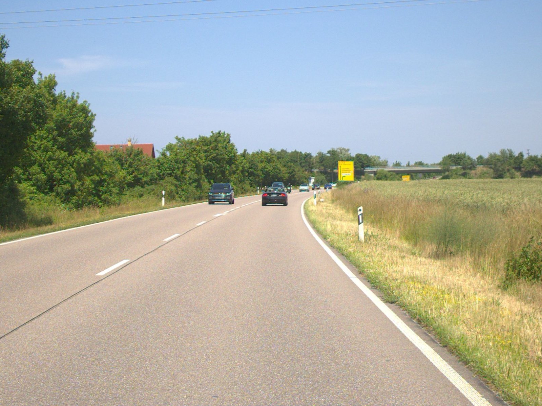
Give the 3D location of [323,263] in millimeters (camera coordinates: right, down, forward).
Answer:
(1019, 1163, 22475)

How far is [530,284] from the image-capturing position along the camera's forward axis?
17.5 m

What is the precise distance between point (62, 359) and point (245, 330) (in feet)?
8.63

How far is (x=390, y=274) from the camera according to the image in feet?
60.8

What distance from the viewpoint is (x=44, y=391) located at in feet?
28.2

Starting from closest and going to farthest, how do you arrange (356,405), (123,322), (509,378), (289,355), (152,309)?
(356,405)
(509,378)
(289,355)
(123,322)
(152,309)

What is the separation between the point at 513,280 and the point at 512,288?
0.42 feet

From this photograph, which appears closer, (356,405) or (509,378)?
(356,405)

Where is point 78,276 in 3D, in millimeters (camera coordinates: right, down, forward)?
(-3171, 1202, 19096)

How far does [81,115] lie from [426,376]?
51.4 meters

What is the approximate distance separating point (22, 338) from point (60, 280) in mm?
6940

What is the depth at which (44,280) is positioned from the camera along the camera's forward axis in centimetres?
1848

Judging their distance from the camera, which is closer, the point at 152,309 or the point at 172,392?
the point at 172,392

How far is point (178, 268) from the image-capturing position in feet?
68.9

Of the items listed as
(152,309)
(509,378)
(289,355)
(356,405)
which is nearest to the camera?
(356,405)

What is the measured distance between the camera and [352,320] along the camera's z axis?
1312cm

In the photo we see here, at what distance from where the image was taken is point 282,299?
50.8 ft

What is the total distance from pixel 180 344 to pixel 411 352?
221 cm

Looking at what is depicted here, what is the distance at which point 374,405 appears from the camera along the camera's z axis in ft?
26.8

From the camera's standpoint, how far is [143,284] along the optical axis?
701 inches

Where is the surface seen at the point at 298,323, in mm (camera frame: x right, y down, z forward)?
(301, 1325, 12819)

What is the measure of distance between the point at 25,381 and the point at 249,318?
15.0 ft

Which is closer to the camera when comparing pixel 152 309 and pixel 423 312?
pixel 423 312
